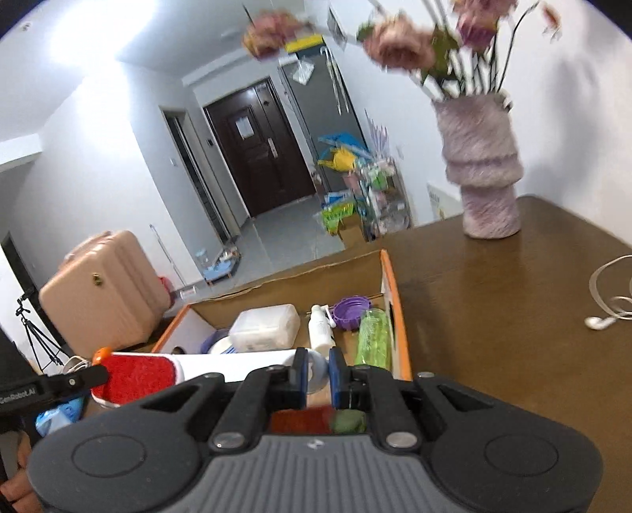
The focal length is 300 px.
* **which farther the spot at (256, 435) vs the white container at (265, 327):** The white container at (265, 327)
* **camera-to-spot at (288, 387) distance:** 10.1 cm
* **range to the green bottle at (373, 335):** 31.3 cm
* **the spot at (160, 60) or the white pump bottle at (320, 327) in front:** The white pump bottle at (320, 327)
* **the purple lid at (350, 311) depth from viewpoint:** 37.5 cm
